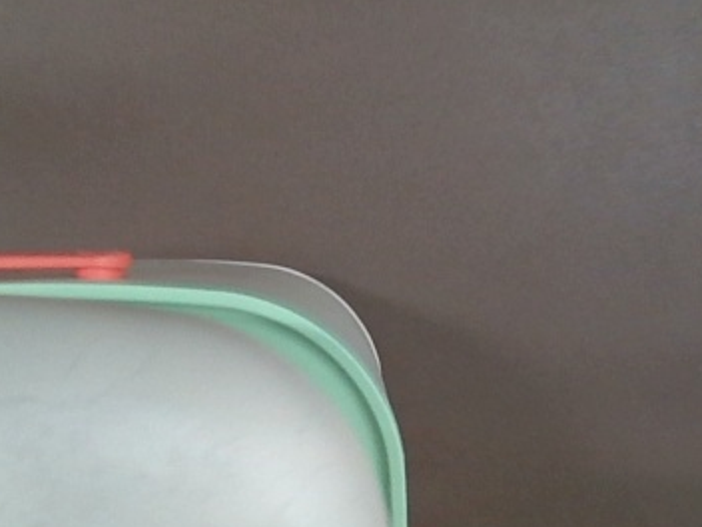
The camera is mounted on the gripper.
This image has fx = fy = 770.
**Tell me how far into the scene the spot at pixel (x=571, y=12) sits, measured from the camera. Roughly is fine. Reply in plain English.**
In camera coordinates, the spot at pixel (x=571, y=12) has a depth of 353 mm.

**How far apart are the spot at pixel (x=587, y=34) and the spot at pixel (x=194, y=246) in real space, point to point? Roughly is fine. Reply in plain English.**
The actual distance between the spot at pixel (x=587, y=34) and the spot at pixel (x=194, y=246) is close to 203 mm.

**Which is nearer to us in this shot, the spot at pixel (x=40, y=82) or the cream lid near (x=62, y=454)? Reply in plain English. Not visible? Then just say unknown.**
Of the cream lid near (x=62, y=454) and the spot at pixel (x=40, y=82), the one nearer the lens is the cream lid near (x=62, y=454).

